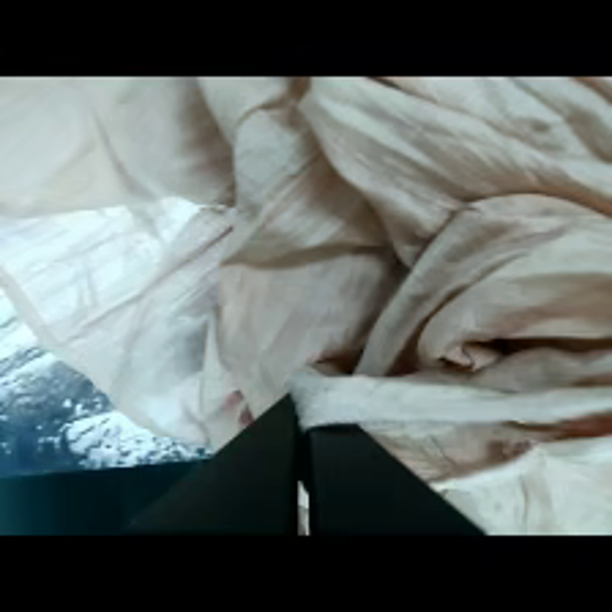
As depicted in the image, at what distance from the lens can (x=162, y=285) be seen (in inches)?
11.33

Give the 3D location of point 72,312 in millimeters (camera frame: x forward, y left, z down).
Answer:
(285, 93, -2)

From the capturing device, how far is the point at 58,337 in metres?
0.29

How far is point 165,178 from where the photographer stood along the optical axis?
272 mm

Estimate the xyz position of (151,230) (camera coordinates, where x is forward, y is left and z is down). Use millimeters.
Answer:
(280, 57, -37)

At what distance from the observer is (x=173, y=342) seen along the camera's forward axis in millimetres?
294

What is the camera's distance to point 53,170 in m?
0.27

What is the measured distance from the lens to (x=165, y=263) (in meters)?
0.28

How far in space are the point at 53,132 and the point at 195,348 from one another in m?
0.11

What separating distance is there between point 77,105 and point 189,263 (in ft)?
0.26

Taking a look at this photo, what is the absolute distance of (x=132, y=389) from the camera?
0.30m

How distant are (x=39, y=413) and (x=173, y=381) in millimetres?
89

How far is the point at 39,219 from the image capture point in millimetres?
275

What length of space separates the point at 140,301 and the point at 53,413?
0.09 meters

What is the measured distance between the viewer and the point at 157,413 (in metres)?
0.30

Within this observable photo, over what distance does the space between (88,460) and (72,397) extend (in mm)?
35

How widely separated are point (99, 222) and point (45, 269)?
31 mm

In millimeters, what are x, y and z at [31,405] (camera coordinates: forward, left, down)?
(337, 131, 46)
